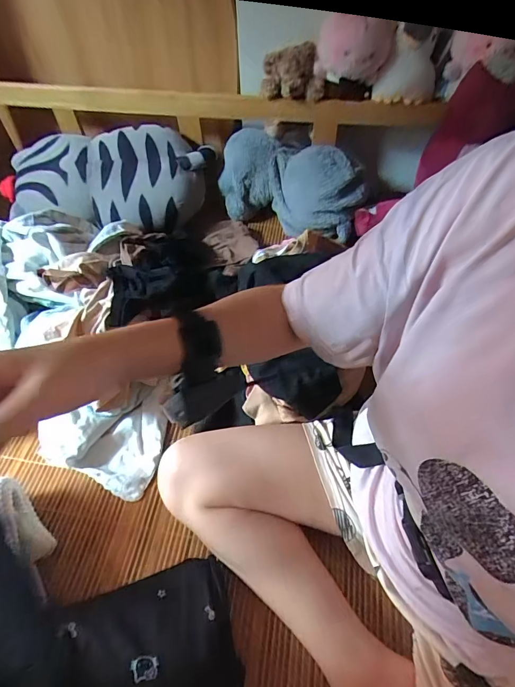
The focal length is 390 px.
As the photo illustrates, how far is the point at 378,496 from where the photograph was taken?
477mm

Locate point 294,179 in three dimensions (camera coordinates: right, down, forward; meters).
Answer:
(0.089, -0.391, 0.928)

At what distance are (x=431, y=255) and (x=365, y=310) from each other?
0.251 ft

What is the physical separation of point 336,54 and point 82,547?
3.504ft

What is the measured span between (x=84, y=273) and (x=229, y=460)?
1.488 feet

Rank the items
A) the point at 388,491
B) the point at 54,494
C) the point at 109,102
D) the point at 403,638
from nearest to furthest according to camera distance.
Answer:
the point at 388,491
the point at 403,638
the point at 54,494
the point at 109,102

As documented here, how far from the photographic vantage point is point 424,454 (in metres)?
0.292

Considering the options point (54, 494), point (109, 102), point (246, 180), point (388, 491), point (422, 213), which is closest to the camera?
point (422, 213)

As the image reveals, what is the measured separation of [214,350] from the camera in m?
0.345

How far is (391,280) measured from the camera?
0.978ft

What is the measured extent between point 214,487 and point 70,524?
261 millimetres

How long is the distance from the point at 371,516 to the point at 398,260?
0.350 meters

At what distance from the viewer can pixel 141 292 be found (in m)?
0.722

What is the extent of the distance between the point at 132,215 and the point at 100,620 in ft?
2.831

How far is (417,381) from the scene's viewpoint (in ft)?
0.999

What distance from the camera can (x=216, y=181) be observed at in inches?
40.12

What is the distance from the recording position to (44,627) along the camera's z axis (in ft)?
1.525

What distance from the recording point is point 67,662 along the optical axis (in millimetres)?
444

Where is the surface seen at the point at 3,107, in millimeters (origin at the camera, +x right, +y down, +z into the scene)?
(-714, -665, 1096)

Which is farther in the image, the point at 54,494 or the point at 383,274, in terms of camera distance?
the point at 54,494

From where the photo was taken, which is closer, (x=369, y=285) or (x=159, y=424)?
(x=369, y=285)

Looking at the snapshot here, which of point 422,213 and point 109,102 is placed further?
point 109,102

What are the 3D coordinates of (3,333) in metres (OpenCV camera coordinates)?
(-0.492, -0.019, 0.754)
